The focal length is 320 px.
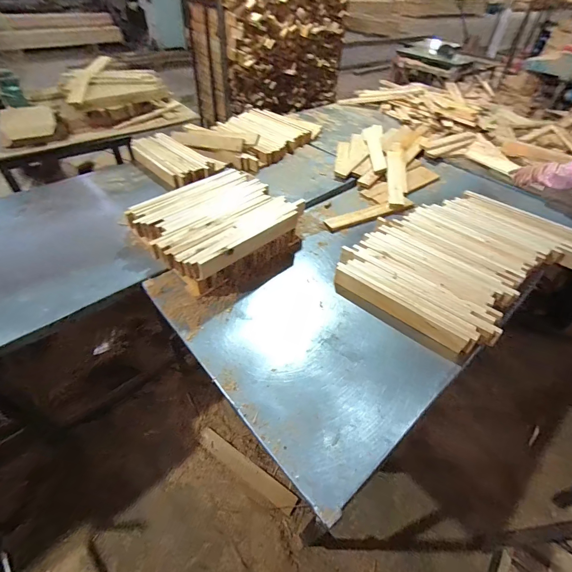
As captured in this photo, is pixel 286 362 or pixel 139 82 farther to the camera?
pixel 139 82

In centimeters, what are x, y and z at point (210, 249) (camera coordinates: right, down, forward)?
(-24.8, -11.8, 105.5)

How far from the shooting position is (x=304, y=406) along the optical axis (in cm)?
86.4

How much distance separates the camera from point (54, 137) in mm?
1924

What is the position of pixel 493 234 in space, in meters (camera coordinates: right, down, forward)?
(0.855, -0.211, 1.331)

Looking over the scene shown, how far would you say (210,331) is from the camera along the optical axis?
1.013 m

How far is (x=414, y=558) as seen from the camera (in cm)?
114.8

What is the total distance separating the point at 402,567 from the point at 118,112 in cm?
272.1

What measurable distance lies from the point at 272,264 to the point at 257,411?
0.564 meters

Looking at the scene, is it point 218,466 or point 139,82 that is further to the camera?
point 139,82

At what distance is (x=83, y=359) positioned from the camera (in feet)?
5.256

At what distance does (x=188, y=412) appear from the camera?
1.515 meters

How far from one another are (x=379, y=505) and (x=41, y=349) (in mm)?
1523

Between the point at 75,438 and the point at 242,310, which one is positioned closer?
the point at 242,310

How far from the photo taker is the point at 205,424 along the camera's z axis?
1.424 metres

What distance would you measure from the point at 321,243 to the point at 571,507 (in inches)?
55.71

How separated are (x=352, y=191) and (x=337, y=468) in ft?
4.238

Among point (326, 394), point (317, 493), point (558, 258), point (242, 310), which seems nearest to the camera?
point (317, 493)

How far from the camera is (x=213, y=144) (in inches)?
69.04

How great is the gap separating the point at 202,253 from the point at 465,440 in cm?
143.0

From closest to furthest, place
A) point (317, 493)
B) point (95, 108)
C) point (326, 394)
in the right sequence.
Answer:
point (317, 493)
point (326, 394)
point (95, 108)

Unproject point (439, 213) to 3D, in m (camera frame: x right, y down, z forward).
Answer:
(0.686, -0.322, 1.445)

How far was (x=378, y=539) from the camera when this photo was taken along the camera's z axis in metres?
1.172
